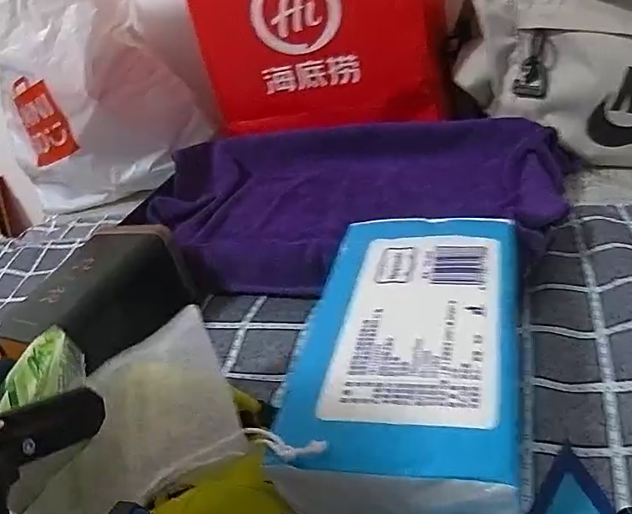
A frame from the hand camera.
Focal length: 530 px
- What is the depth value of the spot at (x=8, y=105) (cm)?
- 53.1 cm from the camera.
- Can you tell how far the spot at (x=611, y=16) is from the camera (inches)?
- About 14.4 in.
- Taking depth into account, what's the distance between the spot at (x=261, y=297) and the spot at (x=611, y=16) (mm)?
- Approximately 368 mm.
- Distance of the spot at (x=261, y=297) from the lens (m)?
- I'd estimate 0.356 m.
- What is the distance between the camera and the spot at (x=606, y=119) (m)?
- That's 0.391 m.
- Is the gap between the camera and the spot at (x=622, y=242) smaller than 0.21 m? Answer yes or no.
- No.
